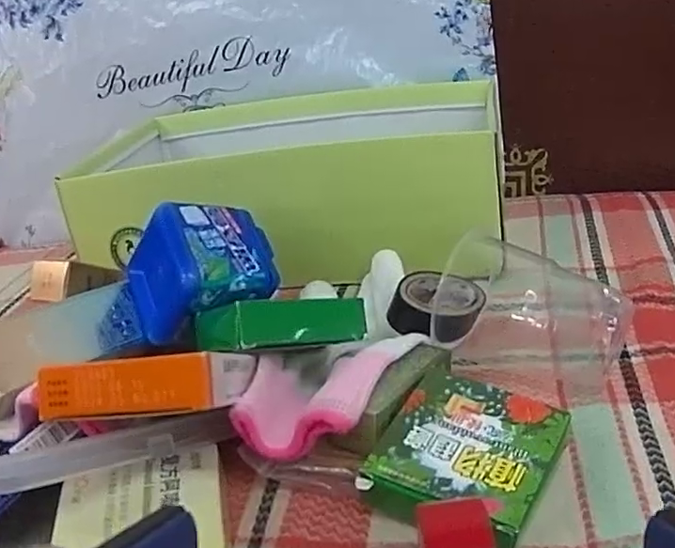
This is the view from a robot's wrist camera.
Q1. depth from camera for the spot at 59,321
A rough figure will do.
A1. Looks like 328 millimetres.

Q2. How far from the camera would you say the spot at 438,13 is? A rough figure will do.
A2. Roughly 504 millimetres from the viewpoint.

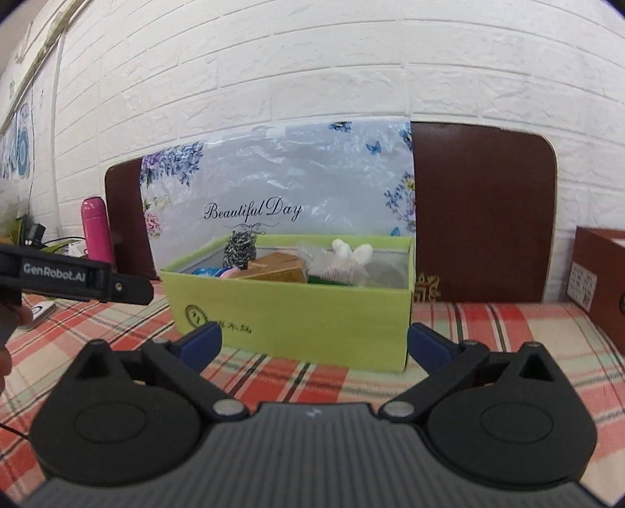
Q3. depth from camera for the spot at 101,84
A rough figure will do.
A3. Looks like 497 millimetres.

Q4. How far from the camera would you say the spot at 256,325 is? A rough figure will do.
A4. Roughly 286 millimetres from the viewpoint.

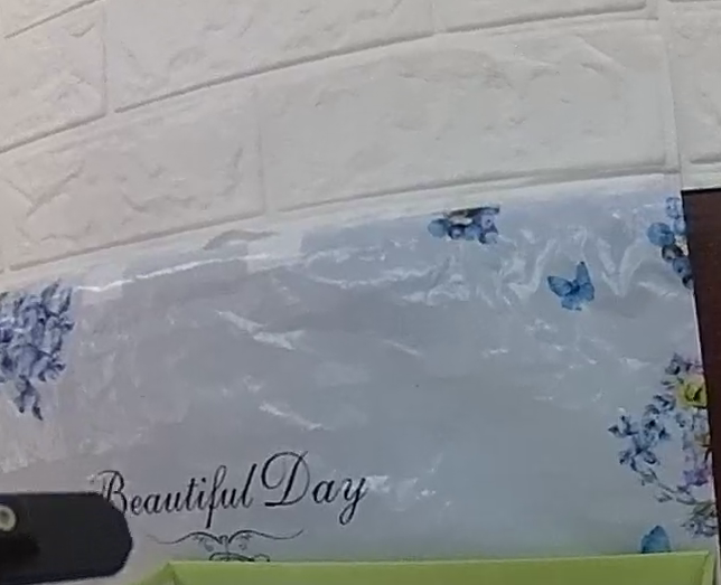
Q5. depth from camera for the spot at 235,20
A rough figure will do.
A5. Looks like 434 millimetres.

Q6. How far from the camera would you say the spot at 635,262 is? A rough figure will do.
A6. Roughly 333 millimetres from the viewpoint.

